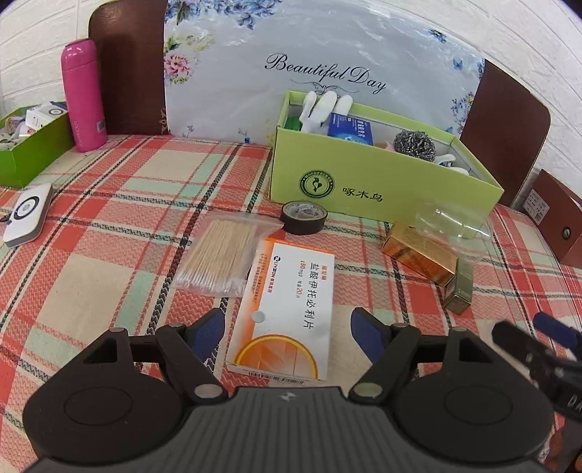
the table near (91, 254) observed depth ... 20.6 cm
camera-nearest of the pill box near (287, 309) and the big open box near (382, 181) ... the pill box
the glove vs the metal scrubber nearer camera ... the metal scrubber
